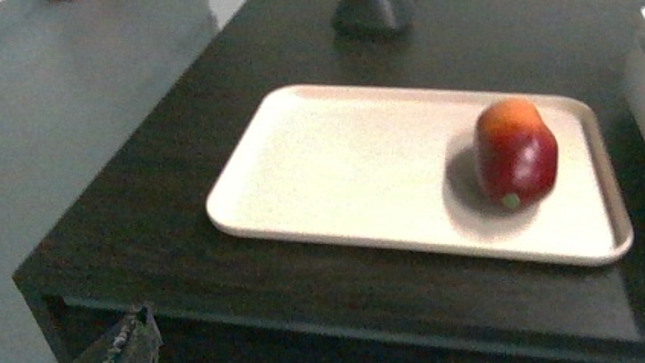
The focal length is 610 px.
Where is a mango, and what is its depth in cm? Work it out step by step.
Pixel: (516, 150)
Endpoints: (478, 158), (558, 147)
Apparent size = √((558 − 478)² + (158 − 147)²) = 81 px
Physical size ≈ 5.8 cm
Distance from the camera = focal length × physical size / apparent size = 610 × 5.8 / 81 = 43.7 cm
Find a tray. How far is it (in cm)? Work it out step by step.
Pixel: (349, 160)
Endpoints: (233, 151), (616, 185)
Apparent size = √((616 − 233)² + (185 − 151)²) = 385 px
Physical size ≈ 30.5 cm
Distance from the camera = focal length × physical size / apparent size = 610 × 30.5 / 385 = 48.3 cm
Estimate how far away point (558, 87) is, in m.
0.609
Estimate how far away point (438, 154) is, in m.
0.520
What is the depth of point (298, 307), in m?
0.393
